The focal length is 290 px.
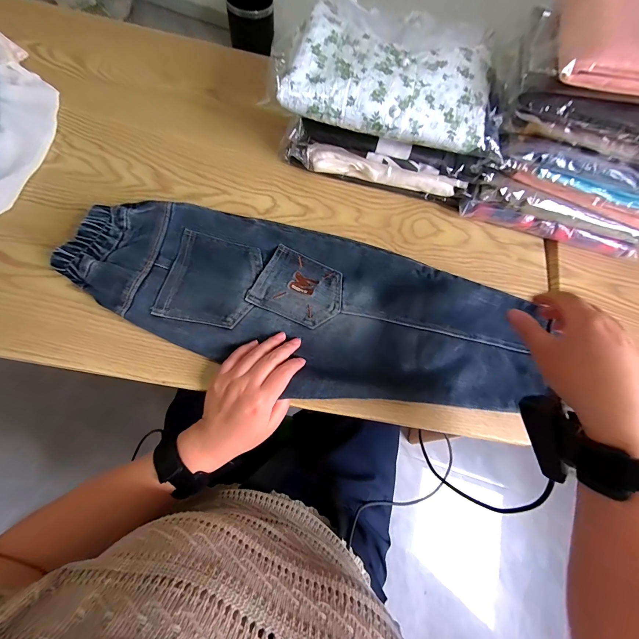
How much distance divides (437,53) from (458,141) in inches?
4.12

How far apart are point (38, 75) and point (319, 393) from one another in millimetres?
638

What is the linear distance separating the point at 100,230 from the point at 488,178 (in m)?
0.49

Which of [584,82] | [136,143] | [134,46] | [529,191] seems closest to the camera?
[584,82]

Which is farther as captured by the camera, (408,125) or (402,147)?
(402,147)

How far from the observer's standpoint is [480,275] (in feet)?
1.38

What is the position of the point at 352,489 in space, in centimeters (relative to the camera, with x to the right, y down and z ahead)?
(5.1, 26.1, 44.6)

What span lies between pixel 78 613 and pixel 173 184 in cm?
44.0

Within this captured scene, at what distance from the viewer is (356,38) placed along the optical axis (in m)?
0.34

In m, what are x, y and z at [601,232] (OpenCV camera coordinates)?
(0.403, -0.124, 0.415)

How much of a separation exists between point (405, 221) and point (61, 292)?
46.2 centimetres

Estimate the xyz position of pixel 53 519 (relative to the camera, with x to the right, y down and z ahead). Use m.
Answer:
(-0.237, 0.178, 0.258)

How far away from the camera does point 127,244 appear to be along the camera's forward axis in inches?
13.27

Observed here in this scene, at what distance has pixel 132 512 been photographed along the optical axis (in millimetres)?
277

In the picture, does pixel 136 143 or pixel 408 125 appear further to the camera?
pixel 136 143

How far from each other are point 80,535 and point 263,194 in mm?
433

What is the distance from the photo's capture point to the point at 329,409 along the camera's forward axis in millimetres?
341

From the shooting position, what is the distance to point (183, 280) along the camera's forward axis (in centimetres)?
34.7

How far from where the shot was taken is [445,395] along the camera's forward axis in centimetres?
34.3

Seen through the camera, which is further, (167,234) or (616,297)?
(616,297)

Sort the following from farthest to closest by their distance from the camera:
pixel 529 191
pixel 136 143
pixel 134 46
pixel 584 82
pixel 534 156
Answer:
1. pixel 134 46
2. pixel 136 143
3. pixel 529 191
4. pixel 534 156
5. pixel 584 82

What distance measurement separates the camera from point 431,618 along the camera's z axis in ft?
2.89

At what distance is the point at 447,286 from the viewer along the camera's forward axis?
0.39 m
